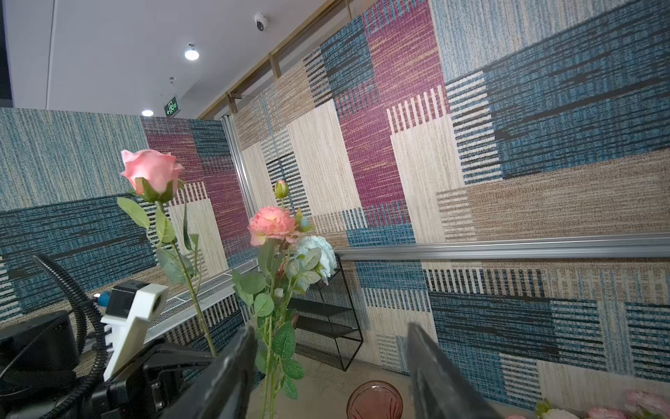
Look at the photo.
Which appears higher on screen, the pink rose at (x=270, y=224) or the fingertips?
the pink rose at (x=270, y=224)
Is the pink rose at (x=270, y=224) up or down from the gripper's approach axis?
down
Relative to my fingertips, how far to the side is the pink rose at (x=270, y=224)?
left: 8.6cm
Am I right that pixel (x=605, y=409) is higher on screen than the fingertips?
no
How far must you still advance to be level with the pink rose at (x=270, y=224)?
24.1cm
